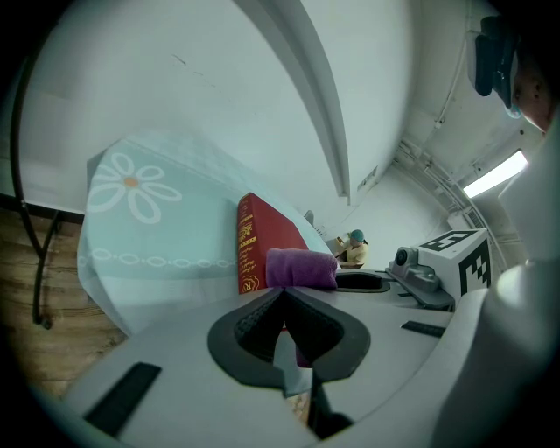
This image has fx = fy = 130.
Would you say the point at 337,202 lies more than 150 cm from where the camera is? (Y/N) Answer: Y.
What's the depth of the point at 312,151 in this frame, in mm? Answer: 1072 mm.
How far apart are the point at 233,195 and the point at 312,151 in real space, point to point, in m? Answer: 1.005 m.
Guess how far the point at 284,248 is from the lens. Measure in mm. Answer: 219 mm.
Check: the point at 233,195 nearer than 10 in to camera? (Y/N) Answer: N.
